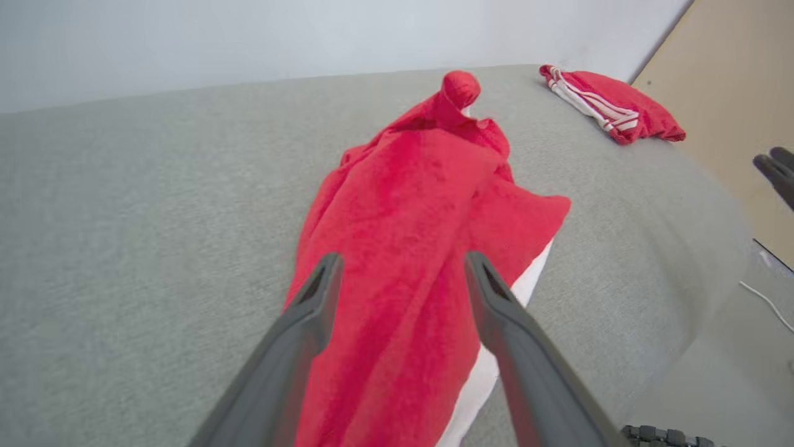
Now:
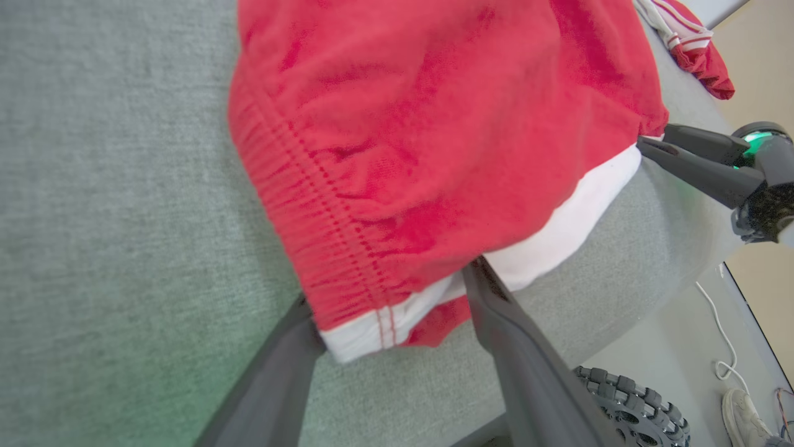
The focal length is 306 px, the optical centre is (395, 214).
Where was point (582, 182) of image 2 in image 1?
hidden
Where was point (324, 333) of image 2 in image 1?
out of view
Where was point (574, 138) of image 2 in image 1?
hidden
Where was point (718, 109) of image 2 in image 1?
[673, 157]
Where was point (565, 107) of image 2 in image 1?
hidden
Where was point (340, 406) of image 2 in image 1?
out of view
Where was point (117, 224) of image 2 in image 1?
out of view
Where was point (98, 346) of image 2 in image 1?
out of view
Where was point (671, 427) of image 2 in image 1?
out of view
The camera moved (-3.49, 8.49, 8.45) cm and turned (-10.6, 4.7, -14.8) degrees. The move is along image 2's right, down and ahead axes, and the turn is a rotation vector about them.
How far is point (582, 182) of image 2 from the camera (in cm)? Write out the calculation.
In image 1: hidden, so can't triangulate
Depth: about 15.5 cm
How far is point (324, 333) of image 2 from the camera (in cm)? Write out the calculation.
In image 1: out of view, so can't triangulate
Depth: about 7.6 cm
